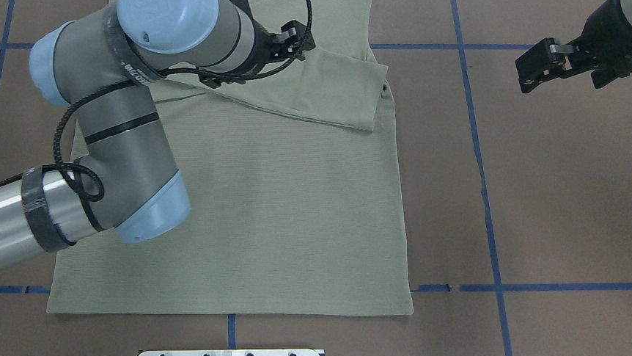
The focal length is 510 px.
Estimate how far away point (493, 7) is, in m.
0.93
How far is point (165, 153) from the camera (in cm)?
49.8
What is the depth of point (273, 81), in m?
0.86
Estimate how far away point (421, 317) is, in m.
0.74
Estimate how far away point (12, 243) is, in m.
0.46
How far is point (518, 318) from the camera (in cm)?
74.5
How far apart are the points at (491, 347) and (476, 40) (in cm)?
49.3
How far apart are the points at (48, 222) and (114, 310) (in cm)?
33.2
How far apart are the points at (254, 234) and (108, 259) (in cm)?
22.2
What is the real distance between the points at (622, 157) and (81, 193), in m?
0.84
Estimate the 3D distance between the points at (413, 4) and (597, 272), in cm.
51.6
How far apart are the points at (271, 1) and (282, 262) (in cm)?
45.3
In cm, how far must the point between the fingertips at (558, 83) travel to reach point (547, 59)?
11.7
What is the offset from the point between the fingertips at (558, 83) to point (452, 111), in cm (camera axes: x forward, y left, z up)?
22.0, 4.4, -3.7
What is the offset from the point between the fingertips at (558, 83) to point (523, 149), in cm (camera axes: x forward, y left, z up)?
19.7, -6.4, -9.8
